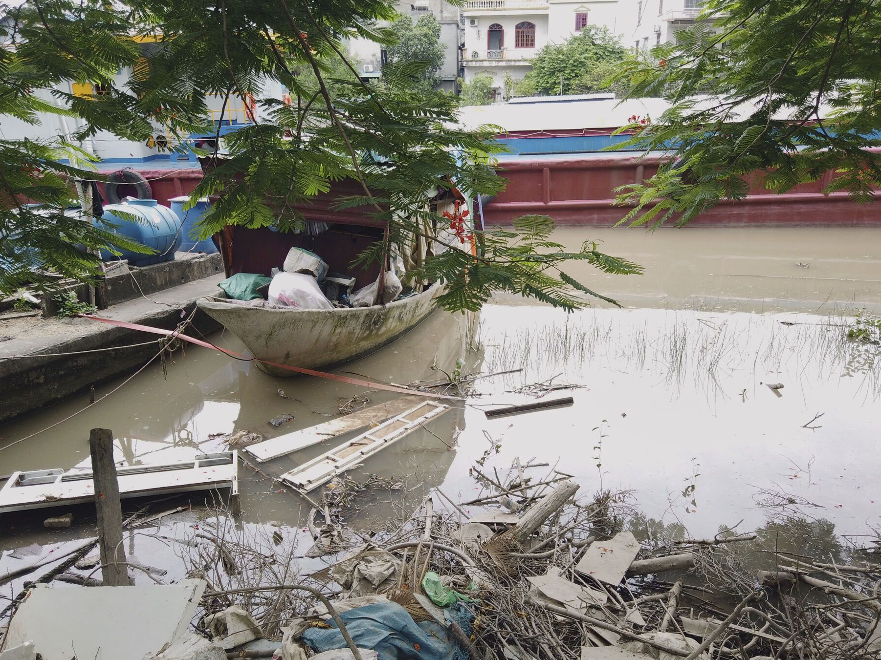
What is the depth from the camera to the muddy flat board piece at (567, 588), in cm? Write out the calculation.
Opposite edges: (528, 576), (605, 604)
Physical size across the view ~ 40.1 cm
Size in the image = sqrt((605 - 528)**2 + (604 - 576)**2) = 82 px
Focal length ~ 610 px
Distance = focal length * physical size / size in the image = 610 * 40.1 / 82 = 298.3 cm
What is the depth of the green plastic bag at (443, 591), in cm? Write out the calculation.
Opposite edges: (427, 571), (469, 602)
Physical size across the view ~ 23.4 cm
Size in the image = sqrt((469 - 427)**2 + (602 - 571)**2) = 52 px
Distance = focal length * physical size / size in the image = 610 * 23.4 / 52 = 274.5 cm
